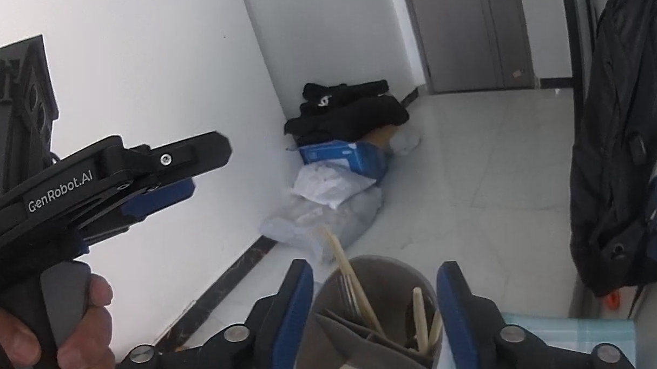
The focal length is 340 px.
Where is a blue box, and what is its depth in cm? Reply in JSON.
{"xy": [360, 156], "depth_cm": 136.5}
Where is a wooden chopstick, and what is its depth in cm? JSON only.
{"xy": [416, 298], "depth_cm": 18.8}
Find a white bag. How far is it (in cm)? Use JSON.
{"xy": [329, 183], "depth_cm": 129.2}
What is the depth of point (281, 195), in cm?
136.4
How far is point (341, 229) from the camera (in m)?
1.152
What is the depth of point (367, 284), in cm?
22.3
